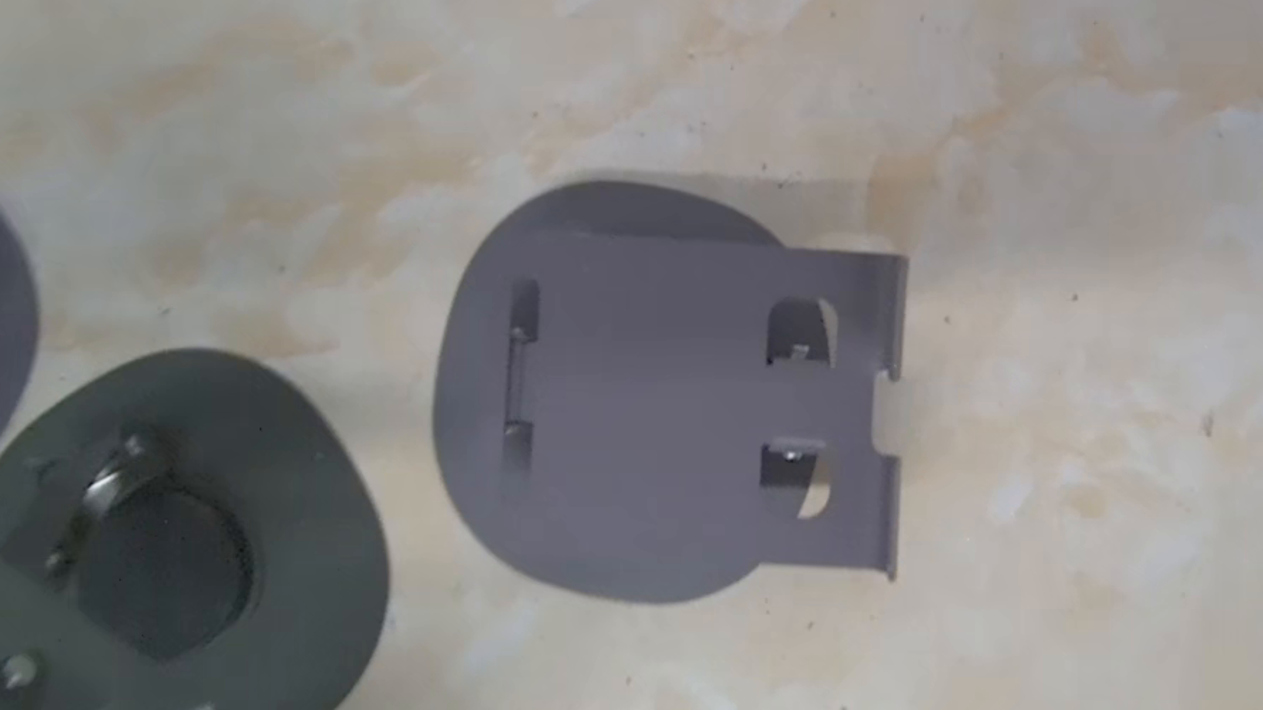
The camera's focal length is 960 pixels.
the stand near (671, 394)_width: 9 centimeters.
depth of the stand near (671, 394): 19 centimeters.
